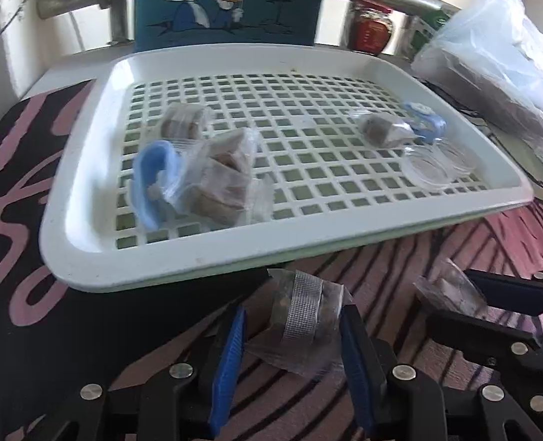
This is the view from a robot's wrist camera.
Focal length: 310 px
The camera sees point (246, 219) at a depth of 13.2 centimeters.
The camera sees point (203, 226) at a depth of 13.8 centimeters.
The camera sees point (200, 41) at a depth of 35.9 centimeters.
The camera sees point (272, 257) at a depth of 11.2 centimeters.
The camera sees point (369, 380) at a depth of 7.2 centimeters.
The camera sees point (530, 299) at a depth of 10.8 centimeters.
